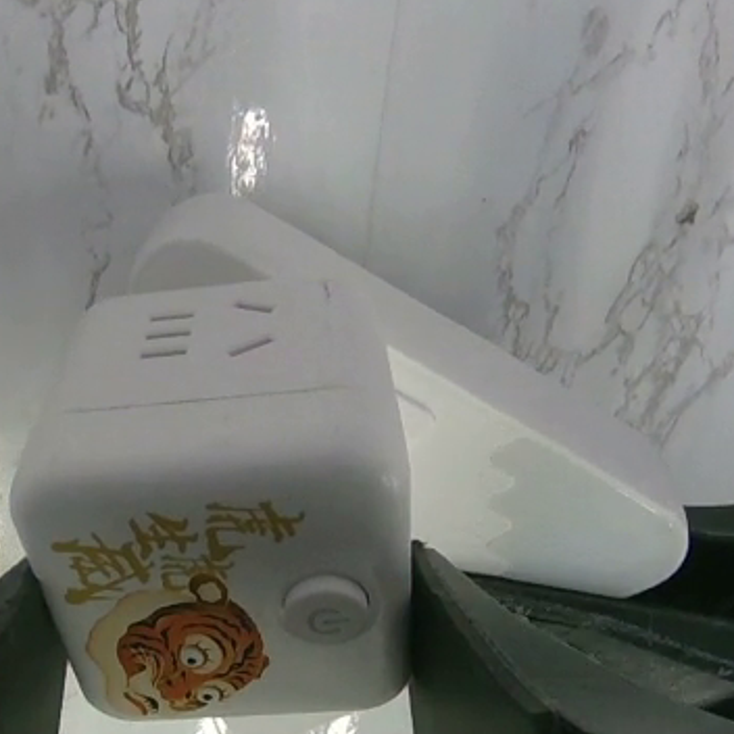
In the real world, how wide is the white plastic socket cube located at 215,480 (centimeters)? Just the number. 5.4
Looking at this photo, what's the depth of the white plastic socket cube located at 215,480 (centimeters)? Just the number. 10.9
